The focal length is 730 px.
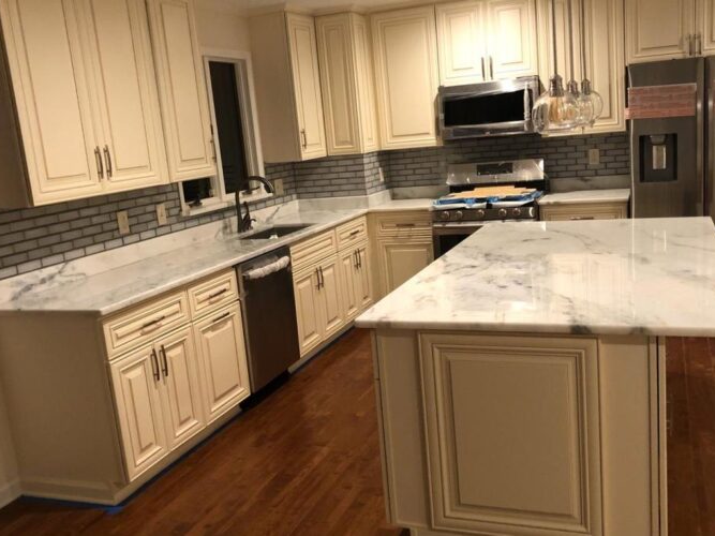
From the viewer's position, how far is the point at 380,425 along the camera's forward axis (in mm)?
2436

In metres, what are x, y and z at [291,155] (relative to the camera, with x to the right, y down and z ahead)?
(-0.46, -0.78, 5.12)

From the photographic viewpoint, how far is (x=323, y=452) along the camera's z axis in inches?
131

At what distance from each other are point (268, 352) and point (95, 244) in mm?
1065

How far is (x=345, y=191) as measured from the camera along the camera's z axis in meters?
5.62

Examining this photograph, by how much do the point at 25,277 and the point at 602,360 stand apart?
8.08ft

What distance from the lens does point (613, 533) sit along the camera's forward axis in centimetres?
218

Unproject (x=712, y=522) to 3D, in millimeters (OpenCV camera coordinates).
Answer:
(1235, 886, 2520)

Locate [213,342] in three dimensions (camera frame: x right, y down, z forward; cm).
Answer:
(-70, 36, 357)

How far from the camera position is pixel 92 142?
10.6 ft

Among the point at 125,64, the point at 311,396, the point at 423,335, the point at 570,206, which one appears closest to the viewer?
the point at 423,335

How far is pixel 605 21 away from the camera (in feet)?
15.8

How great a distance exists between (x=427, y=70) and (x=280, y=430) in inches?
117

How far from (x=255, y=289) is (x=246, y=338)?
261 mm

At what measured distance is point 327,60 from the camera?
533 cm

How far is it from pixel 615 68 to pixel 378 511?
11.4 feet

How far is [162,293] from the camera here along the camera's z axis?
10.5 feet

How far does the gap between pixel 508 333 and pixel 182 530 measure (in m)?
1.51

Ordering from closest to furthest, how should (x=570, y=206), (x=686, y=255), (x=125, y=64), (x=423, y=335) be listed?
1. (x=423, y=335)
2. (x=686, y=255)
3. (x=125, y=64)
4. (x=570, y=206)

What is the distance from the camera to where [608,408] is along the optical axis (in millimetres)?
2112

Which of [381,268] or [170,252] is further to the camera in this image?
[381,268]

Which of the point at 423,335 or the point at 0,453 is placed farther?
the point at 0,453

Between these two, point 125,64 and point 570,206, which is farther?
point 570,206
